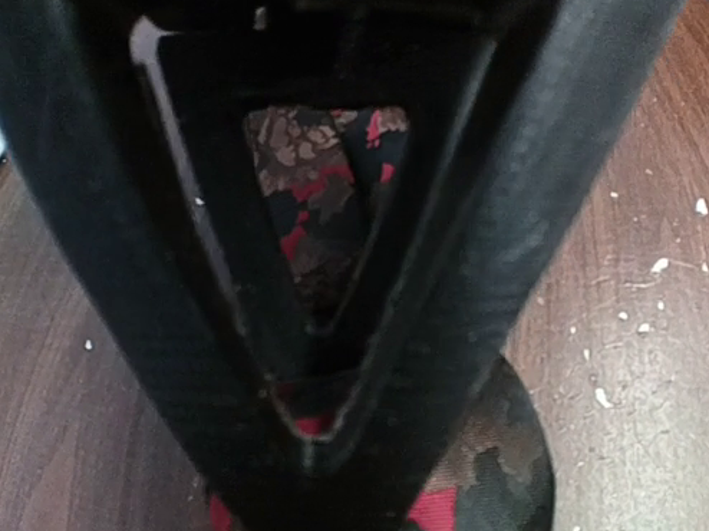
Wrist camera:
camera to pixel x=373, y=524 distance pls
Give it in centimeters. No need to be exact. 5 cm
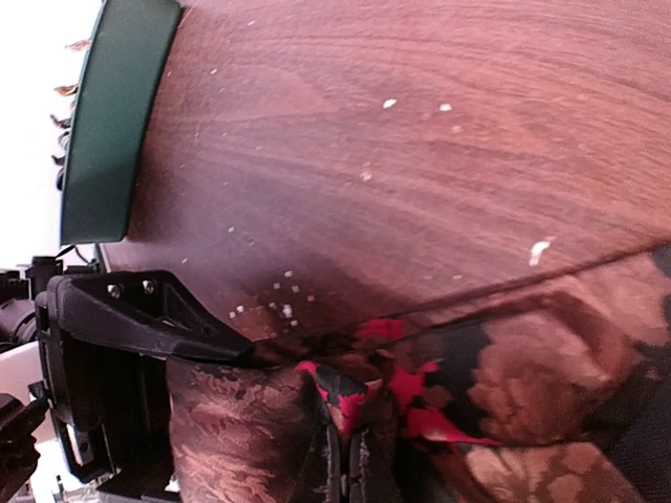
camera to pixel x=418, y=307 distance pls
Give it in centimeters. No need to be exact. 10 cm
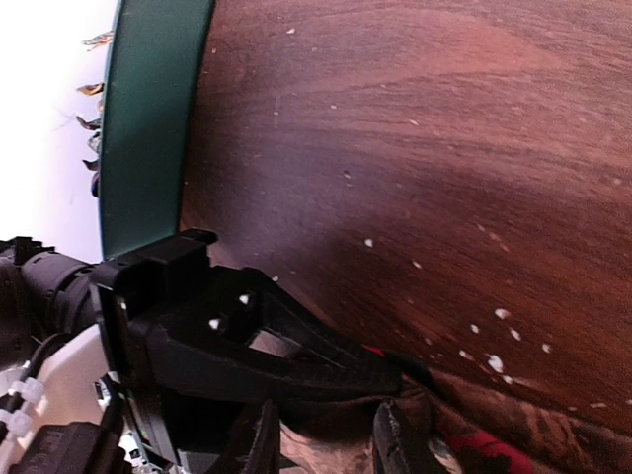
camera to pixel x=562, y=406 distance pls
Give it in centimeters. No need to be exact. 7 cm
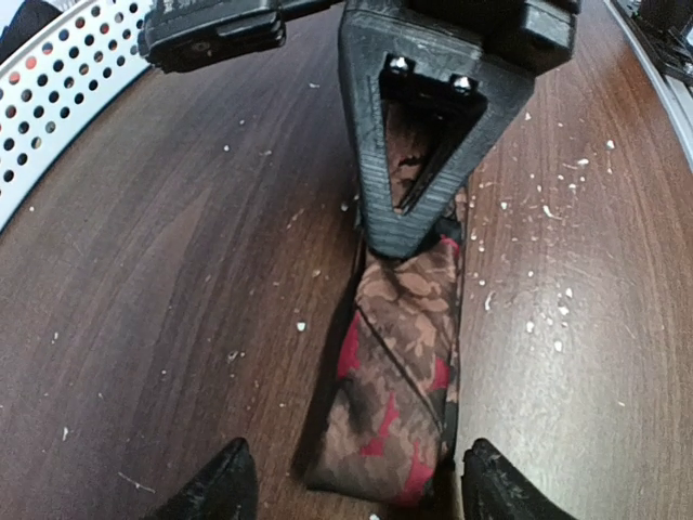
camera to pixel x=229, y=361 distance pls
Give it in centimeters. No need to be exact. 13 cm
